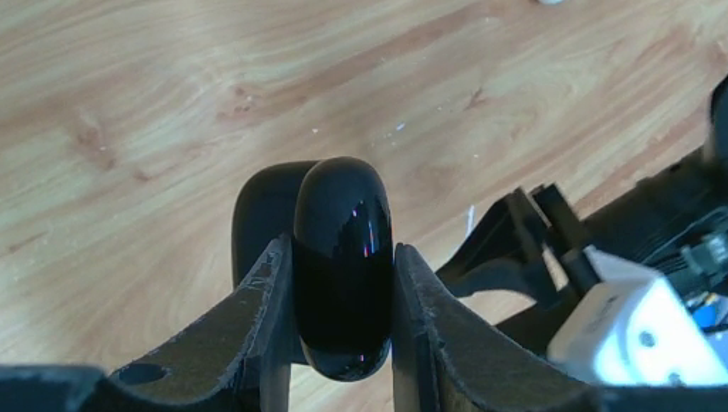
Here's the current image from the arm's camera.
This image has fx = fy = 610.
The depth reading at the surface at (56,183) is 32.9 cm.
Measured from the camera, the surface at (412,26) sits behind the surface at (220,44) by 7.4 cm.
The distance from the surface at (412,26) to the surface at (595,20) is 20.6 cm.
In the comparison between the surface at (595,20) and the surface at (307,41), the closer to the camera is the surface at (307,41).
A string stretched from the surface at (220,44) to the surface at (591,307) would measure 25.4 cm.
